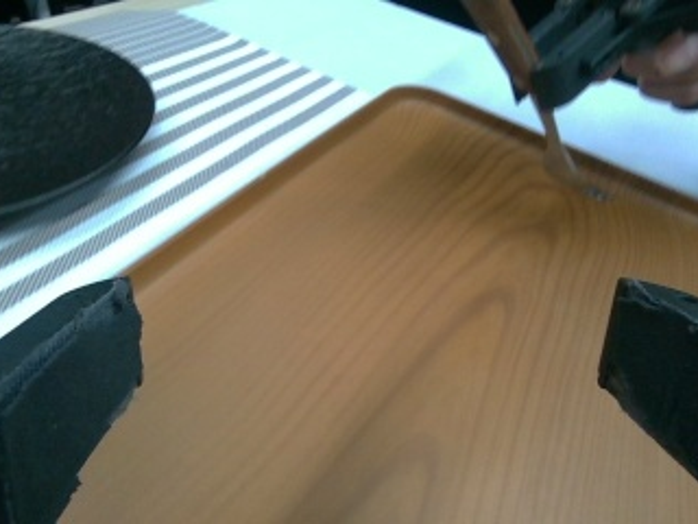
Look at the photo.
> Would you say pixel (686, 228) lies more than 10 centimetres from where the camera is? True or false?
True.
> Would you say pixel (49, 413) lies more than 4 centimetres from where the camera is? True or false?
True.
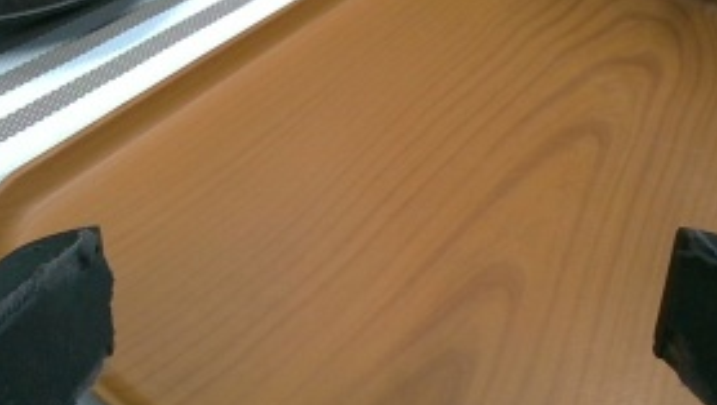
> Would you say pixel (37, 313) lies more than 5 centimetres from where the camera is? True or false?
True.
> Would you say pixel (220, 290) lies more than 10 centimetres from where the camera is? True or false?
True.
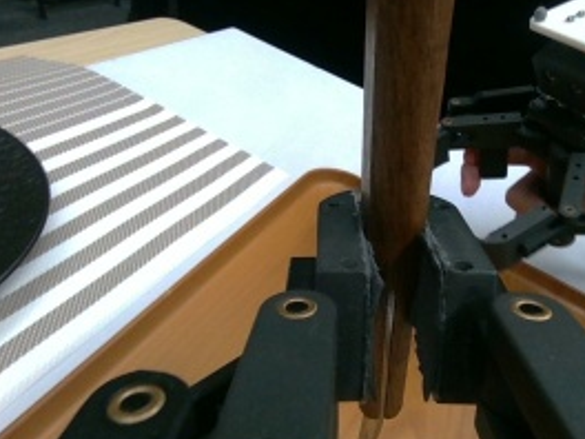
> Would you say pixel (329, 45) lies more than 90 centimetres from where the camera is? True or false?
True.
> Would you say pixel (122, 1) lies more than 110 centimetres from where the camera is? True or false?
True.
